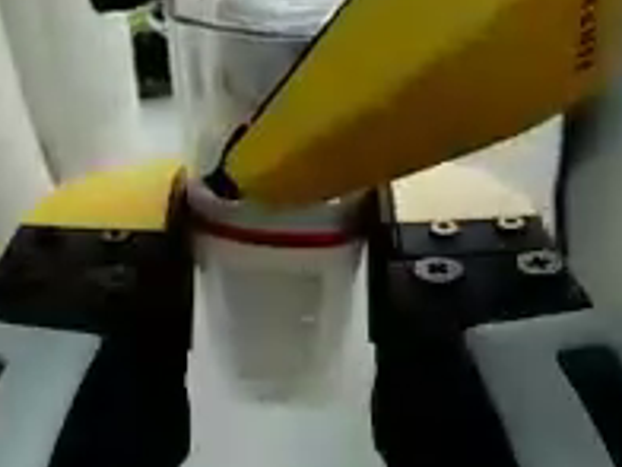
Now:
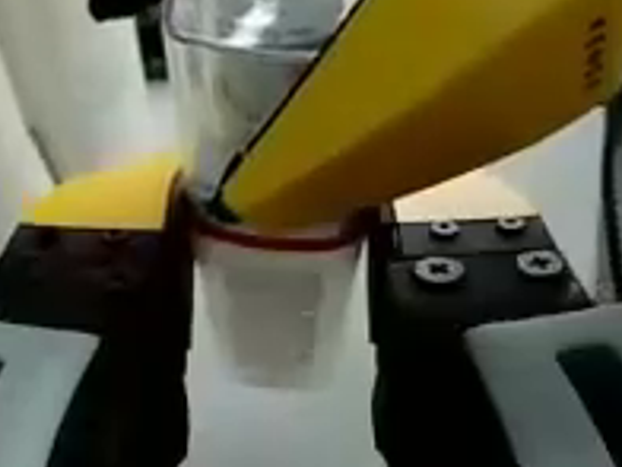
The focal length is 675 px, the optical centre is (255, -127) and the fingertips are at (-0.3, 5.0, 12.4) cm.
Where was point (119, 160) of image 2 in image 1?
[119, 162]
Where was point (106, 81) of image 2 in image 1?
[107, 100]
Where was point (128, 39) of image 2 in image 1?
[126, 66]
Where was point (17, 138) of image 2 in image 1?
[29, 149]
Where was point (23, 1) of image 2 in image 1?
[38, 36]
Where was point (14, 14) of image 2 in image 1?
[30, 46]
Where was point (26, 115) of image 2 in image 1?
[37, 130]
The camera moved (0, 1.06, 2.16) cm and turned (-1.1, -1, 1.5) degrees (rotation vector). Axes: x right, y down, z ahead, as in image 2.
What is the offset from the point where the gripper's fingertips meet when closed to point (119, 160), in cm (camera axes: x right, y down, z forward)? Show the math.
In image 1: (119, 162)
Lens distortion: too large to triangulate
Estimated depth: about 18.0 cm
Right of the camera: about -4.0 cm
Down from the camera: about 8.3 cm
From the fingertips = (right, down, depth) - fingertips = (-4.0, 8.3, 18.0) - (-0.3, 5.0, 12.4) = (-3.7, 3.3, 5.6) cm
Between the fingers? no
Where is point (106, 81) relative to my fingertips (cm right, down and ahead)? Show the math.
In image 1: (107, 100)
Lens distortion: too large to triangulate
Estimated depth: about 16.7 cm
Right of the camera: about -3.9 cm
Down from the camera: about 5.4 cm
From the fingertips = (right, down, depth) - fingertips = (-3.9, 5.4, 16.7) - (-0.3, 5.0, 12.4) = (-3.6, 0.4, 4.3) cm
Between the fingers? no
